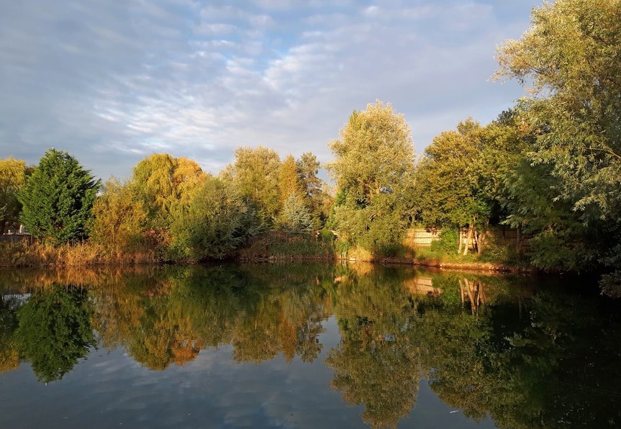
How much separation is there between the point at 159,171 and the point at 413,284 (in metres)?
29.1

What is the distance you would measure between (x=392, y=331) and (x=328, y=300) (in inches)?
212

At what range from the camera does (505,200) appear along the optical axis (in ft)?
77.7

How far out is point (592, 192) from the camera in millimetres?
12039

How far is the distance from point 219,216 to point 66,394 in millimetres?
27176

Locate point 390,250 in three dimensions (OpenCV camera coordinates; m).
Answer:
(6.65, 3.00, 33.62)

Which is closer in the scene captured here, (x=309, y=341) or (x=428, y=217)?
(x=309, y=341)

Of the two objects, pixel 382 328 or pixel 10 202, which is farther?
pixel 10 202

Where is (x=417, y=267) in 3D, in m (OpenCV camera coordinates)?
(8.17, 4.07, 30.77)

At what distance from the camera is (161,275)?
24750mm

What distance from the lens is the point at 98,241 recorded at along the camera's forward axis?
96.4ft

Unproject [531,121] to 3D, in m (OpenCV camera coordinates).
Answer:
(7.97, -3.34, 14.57)

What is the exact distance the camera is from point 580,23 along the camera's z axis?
41.6ft

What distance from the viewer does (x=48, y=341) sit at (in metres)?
9.71

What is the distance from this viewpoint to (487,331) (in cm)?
1073

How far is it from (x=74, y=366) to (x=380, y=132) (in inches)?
1181

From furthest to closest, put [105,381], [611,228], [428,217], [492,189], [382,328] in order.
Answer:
[428,217] > [492,189] > [611,228] > [382,328] > [105,381]

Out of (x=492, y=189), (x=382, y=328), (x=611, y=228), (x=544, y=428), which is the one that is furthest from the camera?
(x=492, y=189)

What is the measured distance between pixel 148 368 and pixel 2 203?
3450 cm

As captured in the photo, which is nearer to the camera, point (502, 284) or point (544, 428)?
point (544, 428)

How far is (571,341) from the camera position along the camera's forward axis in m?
9.59

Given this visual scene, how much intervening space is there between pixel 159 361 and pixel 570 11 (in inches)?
644

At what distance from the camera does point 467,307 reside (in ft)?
46.1
